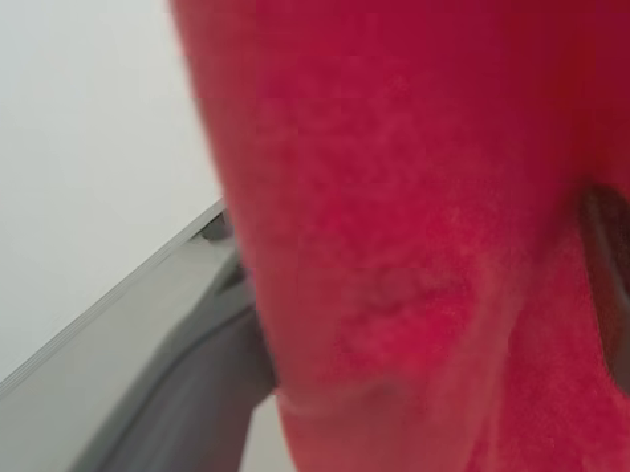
The spot at pixel (133, 281) has a depth from the camera of 31.7 inches.
In this image, the depth of the spot at pixel (35, 177) is roughly 26.7 inches.
The spot at pixel (32, 248) and the spot at pixel (60, 302) sit about 2.8 inches from each other.
The spot at pixel (167, 138) appears at a camera distance of 30.8 inches.
